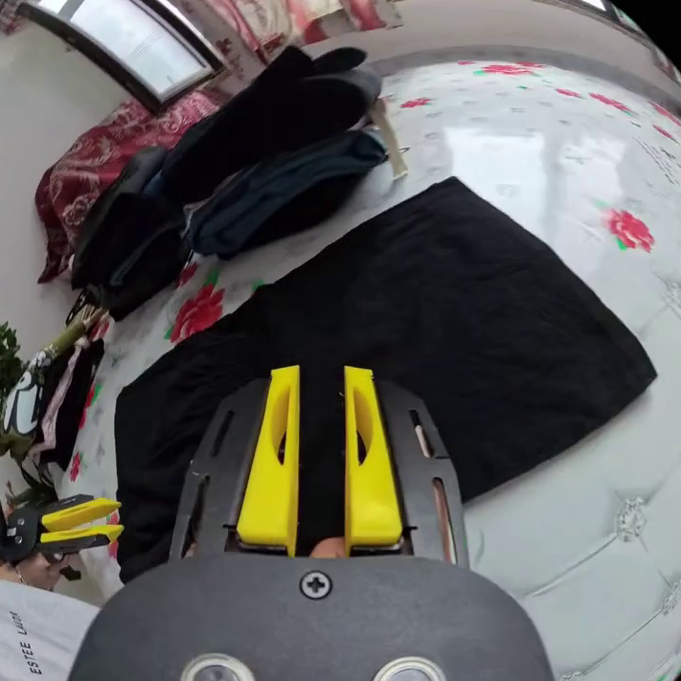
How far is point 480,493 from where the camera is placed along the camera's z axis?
0.493ft

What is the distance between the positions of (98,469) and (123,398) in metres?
0.202

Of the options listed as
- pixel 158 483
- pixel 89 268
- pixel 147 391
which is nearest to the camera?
pixel 158 483

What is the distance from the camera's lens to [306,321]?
0.935 ft

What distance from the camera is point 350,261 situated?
0.992 ft

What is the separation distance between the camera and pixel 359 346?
0.244 meters

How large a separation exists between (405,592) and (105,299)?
82.6 centimetres

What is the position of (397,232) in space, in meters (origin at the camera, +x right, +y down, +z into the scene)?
(0.066, -0.124, 0.297)

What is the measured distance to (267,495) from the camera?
61 millimetres

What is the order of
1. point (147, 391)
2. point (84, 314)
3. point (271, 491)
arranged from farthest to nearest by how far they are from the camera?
point (84, 314), point (147, 391), point (271, 491)

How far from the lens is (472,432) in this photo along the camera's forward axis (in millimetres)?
174

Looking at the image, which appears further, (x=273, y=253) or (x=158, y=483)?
(x=273, y=253)

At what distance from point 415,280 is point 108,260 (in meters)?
0.617

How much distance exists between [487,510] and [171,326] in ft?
1.690

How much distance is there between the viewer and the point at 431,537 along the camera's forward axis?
53 mm

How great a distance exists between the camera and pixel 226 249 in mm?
380

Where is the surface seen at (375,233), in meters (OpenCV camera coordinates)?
(0.043, -0.126, 0.309)

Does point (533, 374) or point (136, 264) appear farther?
point (136, 264)

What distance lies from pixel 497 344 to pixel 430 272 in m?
0.095

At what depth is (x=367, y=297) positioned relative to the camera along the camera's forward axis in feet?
0.881

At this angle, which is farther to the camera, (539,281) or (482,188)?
(482,188)

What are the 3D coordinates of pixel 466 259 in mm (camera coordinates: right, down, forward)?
(124, -81, 247)

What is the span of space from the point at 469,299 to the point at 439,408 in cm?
10.1
